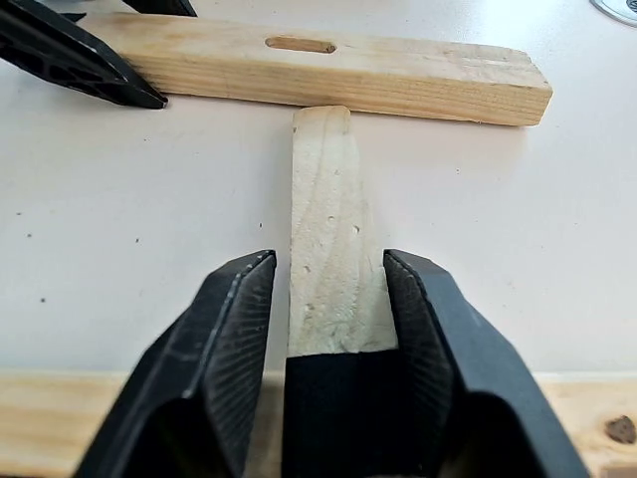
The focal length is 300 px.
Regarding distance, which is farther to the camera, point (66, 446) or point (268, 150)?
point (268, 150)

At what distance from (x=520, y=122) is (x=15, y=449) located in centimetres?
21.0

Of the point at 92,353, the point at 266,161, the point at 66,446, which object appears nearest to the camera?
the point at 66,446

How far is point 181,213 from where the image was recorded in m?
0.120

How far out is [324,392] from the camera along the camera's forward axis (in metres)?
0.074

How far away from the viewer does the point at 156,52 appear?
5.23 inches

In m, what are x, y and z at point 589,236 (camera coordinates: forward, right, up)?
(0.120, 0.104, 0.004)

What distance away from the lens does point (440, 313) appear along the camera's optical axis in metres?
0.063

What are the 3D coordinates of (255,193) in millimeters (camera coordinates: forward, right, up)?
(125, -30, 22)

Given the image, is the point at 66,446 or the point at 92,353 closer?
the point at 66,446

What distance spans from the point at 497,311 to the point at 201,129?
0.475 ft

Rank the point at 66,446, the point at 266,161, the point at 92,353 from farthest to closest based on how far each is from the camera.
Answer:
the point at 266,161 → the point at 92,353 → the point at 66,446

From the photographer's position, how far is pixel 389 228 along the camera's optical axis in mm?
121

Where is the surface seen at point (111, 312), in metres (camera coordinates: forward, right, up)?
(0.101, -0.072, -0.022)

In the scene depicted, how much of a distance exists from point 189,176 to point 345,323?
0.304 feet

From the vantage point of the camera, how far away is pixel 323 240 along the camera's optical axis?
10.0 centimetres

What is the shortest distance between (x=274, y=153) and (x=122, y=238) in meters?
0.069

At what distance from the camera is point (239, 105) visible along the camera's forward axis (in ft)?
0.488

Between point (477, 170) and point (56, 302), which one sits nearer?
point (56, 302)

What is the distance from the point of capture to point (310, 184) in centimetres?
11.1

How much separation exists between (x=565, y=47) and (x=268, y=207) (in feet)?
0.689

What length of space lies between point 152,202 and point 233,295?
7.8 cm

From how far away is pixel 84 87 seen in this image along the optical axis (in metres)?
0.137
